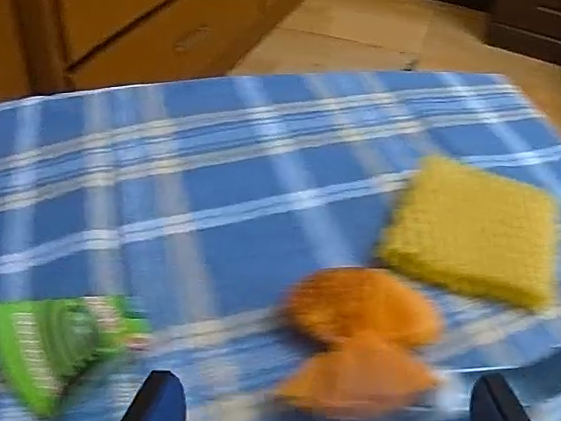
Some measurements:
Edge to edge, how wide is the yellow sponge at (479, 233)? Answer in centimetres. about 8.3 cm
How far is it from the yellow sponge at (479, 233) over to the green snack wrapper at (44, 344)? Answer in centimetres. about 20.0 cm
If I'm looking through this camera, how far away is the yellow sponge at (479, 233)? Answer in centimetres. about 25.4 cm
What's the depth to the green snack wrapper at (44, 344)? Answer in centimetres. about 18.9 cm
